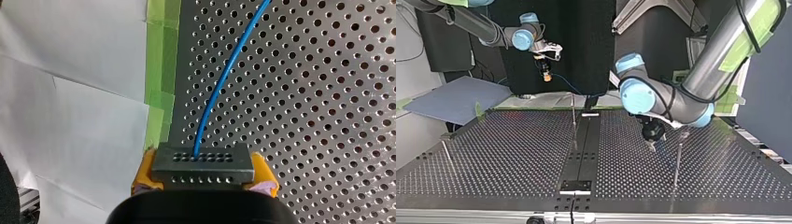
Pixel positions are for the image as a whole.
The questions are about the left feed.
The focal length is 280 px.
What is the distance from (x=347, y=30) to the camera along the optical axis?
1.050ft

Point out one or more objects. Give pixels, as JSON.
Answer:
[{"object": "grey connector", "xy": [203, 161]}, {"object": "blue cable", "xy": [219, 84]}]

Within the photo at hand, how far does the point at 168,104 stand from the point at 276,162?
0.178 metres

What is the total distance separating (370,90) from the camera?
328mm

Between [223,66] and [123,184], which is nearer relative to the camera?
[223,66]

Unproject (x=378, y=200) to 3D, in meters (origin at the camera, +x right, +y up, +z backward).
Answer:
(0.227, -0.102, -0.356)

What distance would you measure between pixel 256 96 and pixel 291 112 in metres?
0.049

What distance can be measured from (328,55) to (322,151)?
0.398 ft

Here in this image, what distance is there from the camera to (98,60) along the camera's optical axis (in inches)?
17.94

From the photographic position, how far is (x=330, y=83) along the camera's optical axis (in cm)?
34.0

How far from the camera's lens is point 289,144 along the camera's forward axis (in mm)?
378

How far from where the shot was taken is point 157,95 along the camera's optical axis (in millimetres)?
430

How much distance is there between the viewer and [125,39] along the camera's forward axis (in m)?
0.425

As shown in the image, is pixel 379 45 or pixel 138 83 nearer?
pixel 379 45

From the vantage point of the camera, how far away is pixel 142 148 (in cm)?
47.0

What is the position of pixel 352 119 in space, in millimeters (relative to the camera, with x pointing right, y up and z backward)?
(186, 0, -342)

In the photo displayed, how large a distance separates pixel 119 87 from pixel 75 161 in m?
0.203

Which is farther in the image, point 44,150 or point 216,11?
point 44,150
